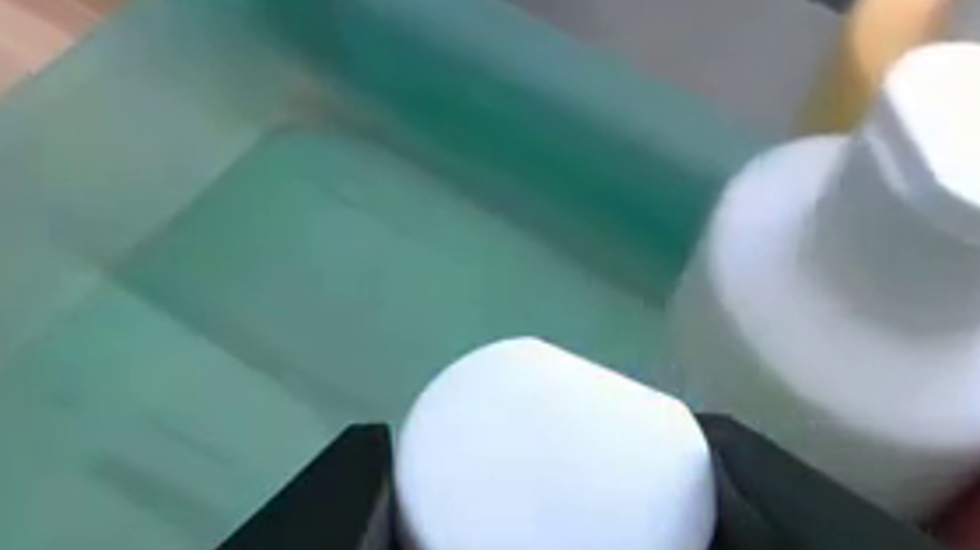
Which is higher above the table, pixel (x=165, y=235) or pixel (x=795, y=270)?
Pixel (x=795, y=270) is higher.

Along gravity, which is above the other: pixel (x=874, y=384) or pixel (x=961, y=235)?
Pixel (x=961, y=235) is higher.

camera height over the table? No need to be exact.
The camera is at 25 cm.

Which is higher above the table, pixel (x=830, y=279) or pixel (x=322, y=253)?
It's pixel (x=830, y=279).

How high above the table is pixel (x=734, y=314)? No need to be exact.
Its height is 14 cm.

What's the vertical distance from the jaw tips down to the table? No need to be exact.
The drop is 15 cm.

